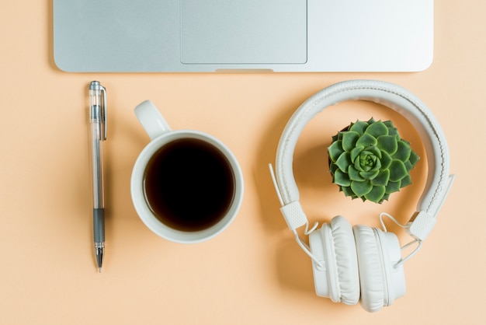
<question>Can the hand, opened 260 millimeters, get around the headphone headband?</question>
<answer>Yes</answer>
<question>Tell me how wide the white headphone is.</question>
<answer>123 millimeters</answer>
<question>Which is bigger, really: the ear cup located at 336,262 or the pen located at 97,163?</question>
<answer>The pen</answer>
